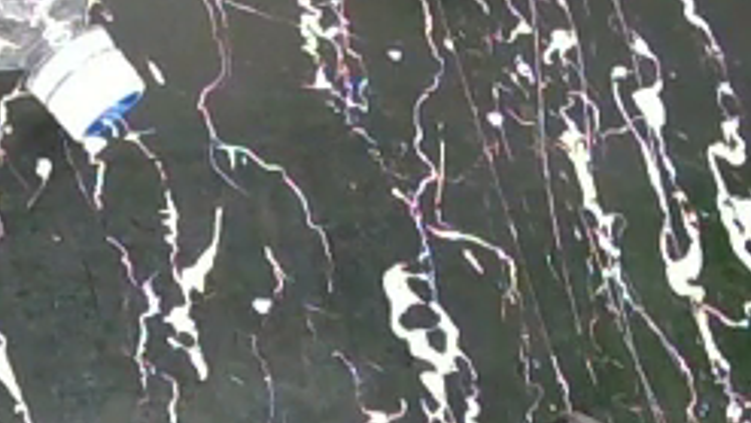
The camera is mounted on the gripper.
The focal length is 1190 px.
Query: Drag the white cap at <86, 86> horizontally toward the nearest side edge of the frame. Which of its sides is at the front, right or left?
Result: left
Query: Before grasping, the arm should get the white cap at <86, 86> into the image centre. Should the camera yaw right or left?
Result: left
